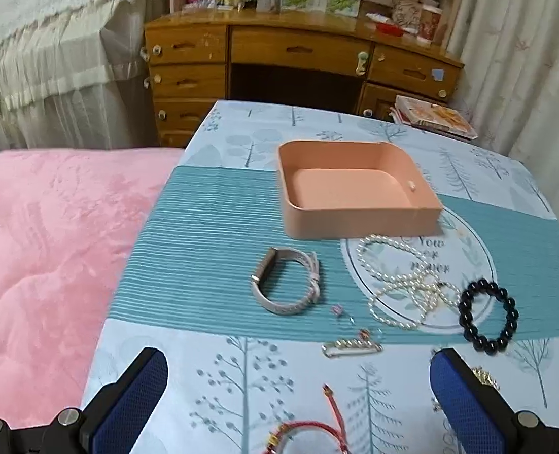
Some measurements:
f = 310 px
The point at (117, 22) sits 35 inches from the camera.
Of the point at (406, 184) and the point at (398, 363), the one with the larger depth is the point at (406, 184).
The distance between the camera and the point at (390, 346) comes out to 10 inches.
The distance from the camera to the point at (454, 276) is 12 inches.
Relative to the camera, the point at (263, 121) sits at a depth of 20 inches.
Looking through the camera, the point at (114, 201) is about 21 inches away.
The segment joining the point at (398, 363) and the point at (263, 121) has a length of 16 inches.
